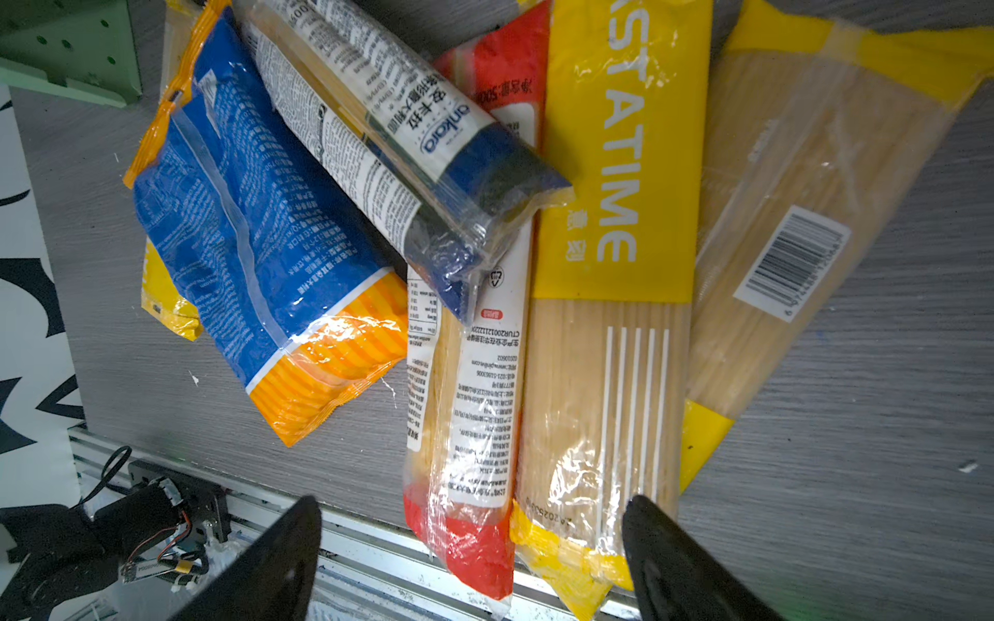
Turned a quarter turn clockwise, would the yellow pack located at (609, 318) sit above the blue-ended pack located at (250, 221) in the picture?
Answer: No.
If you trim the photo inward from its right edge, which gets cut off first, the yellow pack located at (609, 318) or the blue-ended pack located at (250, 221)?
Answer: The yellow pack.
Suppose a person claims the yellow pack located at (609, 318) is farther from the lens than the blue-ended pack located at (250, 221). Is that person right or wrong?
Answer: Wrong.
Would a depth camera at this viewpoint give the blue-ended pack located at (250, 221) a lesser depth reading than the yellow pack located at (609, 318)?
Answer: No.
